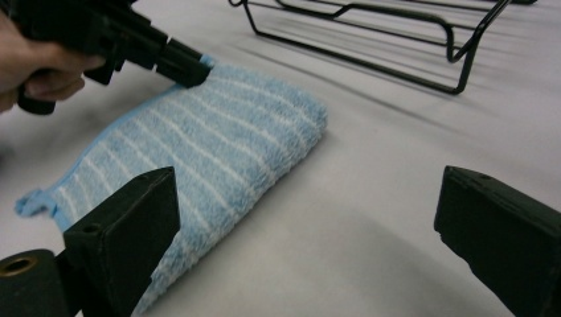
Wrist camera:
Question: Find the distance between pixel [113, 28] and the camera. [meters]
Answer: 0.187m.

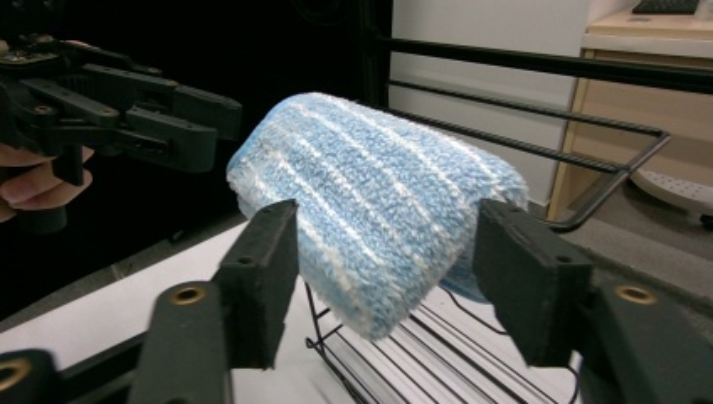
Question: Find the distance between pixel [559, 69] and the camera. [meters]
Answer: 0.911m.

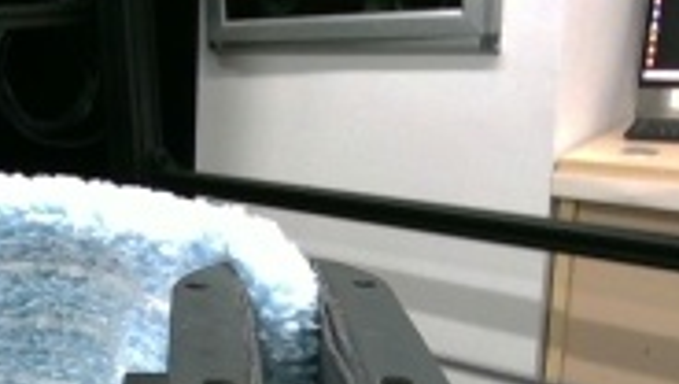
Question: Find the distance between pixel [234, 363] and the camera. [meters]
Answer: 0.079m.

